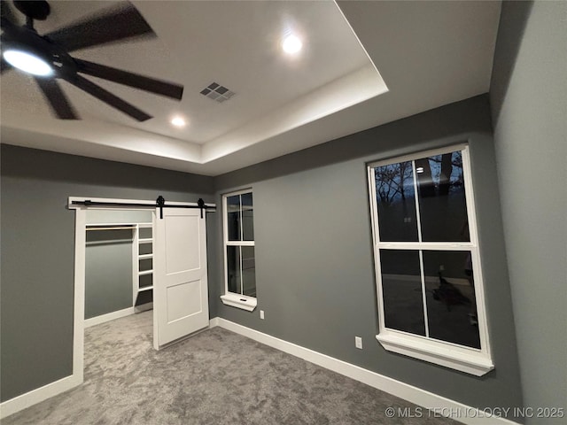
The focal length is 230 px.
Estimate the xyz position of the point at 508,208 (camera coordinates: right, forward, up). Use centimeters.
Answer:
(145, 146, 3)

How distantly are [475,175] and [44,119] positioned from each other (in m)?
3.85

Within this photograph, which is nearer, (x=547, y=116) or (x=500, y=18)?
(x=547, y=116)

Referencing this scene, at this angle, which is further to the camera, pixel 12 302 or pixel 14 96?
pixel 12 302

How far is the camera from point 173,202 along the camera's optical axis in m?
3.54

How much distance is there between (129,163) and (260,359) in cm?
311

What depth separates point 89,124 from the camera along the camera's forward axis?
7.89 feet

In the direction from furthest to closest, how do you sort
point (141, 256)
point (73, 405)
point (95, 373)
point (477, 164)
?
point (141, 256)
point (95, 373)
point (73, 405)
point (477, 164)

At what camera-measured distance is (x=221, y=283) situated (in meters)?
3.99

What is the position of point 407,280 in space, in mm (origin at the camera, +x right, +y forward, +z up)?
(1195, 2209, -655)

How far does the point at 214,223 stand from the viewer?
13.4 feet

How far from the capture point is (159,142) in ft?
9.61

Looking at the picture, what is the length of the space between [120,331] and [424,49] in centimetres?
522

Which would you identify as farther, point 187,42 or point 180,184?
point 180,184

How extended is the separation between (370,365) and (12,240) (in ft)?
12.4

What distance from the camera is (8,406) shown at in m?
2.13

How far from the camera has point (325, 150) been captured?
105 inches

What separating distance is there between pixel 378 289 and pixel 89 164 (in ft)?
12.0

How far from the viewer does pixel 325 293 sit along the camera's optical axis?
103 inches

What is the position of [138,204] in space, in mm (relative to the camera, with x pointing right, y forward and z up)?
(-2014, 3178, 117)

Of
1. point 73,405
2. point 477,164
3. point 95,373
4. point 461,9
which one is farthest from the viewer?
point 95,373

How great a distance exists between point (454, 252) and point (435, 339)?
0.80 meters

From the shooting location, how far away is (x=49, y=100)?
1.73 metres
